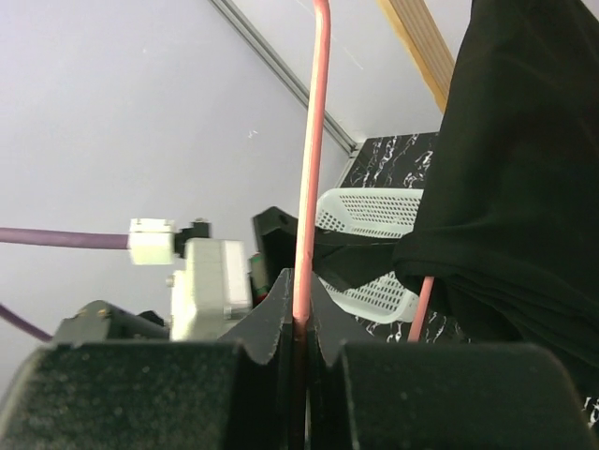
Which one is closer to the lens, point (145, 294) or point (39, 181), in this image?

The closer one is point (39, 181).

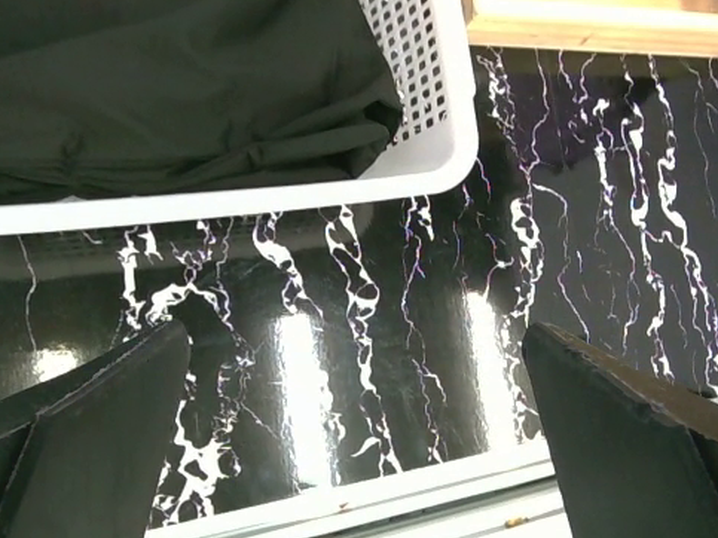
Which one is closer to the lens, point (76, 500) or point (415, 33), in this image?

The closer one is point (76, 500).

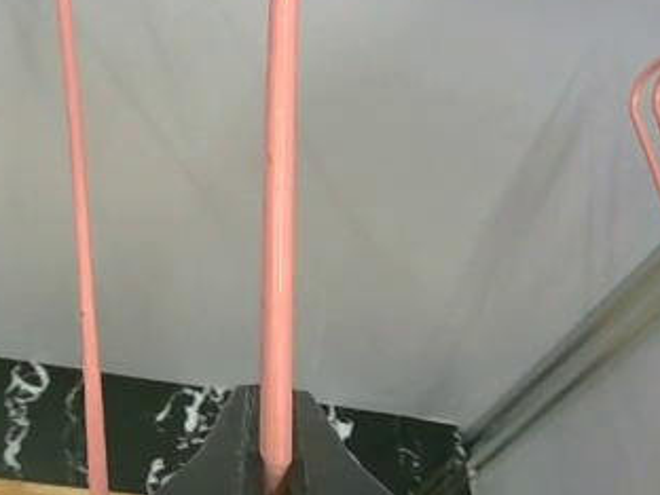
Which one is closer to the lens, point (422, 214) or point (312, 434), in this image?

The closer one is point (312, 434).

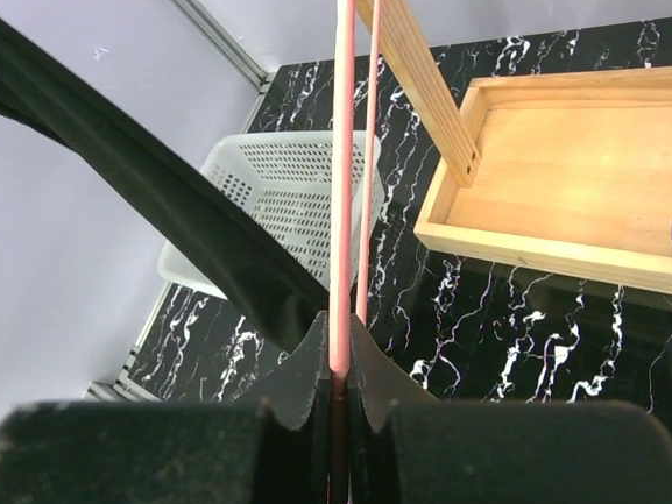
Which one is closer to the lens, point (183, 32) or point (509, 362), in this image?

The closer one is point (509, 362).

